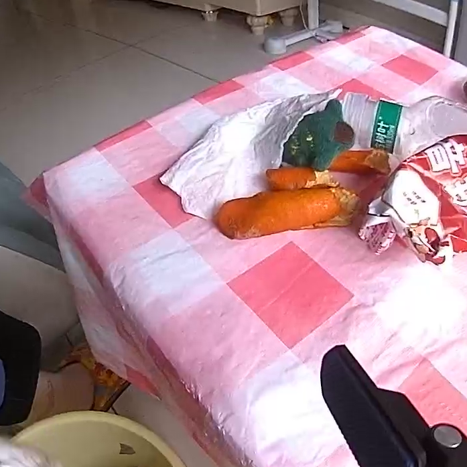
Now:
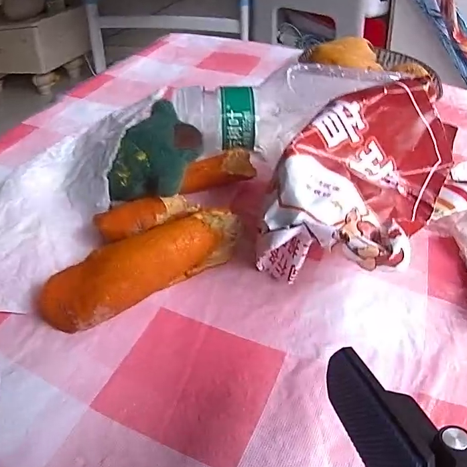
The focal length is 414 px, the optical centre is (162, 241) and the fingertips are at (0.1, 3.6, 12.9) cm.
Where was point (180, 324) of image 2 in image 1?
[298, 255]
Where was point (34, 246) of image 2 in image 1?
[223, 178]
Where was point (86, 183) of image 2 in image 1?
[268, 144]
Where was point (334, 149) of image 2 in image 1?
[436, 173]
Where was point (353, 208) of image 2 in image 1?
[427, 218]
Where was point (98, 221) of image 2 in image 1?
[269, 174]
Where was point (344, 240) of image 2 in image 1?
[409, 236]
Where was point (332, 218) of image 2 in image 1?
[409, 219]
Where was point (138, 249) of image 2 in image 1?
[287, 200]
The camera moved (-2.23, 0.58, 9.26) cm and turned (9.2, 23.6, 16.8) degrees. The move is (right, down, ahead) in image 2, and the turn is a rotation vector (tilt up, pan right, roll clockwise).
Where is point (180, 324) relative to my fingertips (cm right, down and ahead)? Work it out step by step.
Match in image 1: (298, 255)
Lens distortion: too large to triangulate
Estimated depth ≈ 16.6 cm
Right of the camera = (x − centre x) × depth ÷ focal length = (180 − 162) × 16.6 ÷ 414 = 0.7 cm
Down from the camera = (y − centre y) × depth ÷ focal length = (324 − 241) × 16.6 ÷ 414 = 3.3 cm
Offset = (right, down, depth) − fingertips = (0.7, 3.3, 16.6) − (0.1, 3.6, 12.9) = (0.6, -0.3, 3.7) cm
Would closing now pinch that exact spot? no
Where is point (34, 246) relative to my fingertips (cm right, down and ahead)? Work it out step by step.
Match in image 1: (223, 178)
Lens distortion: small
Without the rotation = (223, 178) rotated by (-9.2, -23.6, -16.8) degrees = (40, 254)
Parallax in y = 254 − 246 = 8 px, too small to triangulate
Estimated depth ≈ 19.4 cm
Right of the camera ≈ -6.2 cm
Down from the camera ≈ 0.3 cm
Offset = (right, down, depth) − fingertips = (-6.2, 0.3, 19.4) − (0.1, 3.6, 12.9) = (-6.3, -3.3, 6.5) cm
Would closing now pinch that exact spot? no
